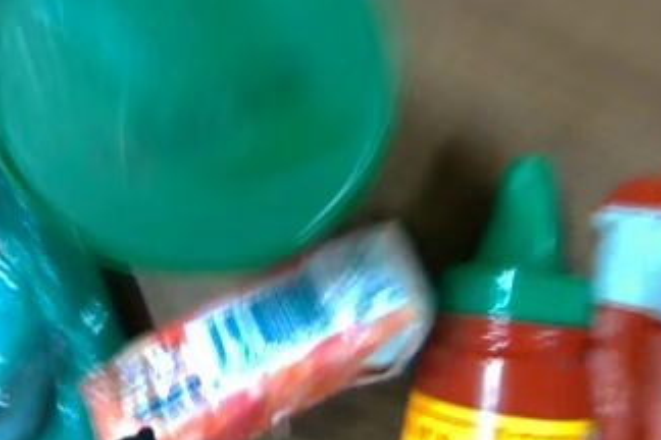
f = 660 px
Question: Working left-to-right across the frame, which of the ribbed green nozzle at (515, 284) and the packet at (315, 333) gets handled last, the packet at (315, 333) or the ribbed green nozzle?
Answer: the ribbed green nozzle

Question: If image x increased to the left instead, would the x of the packet at (315, 333) minus the x of the ribbed green nozzle be negative or positive?
Answer: positive

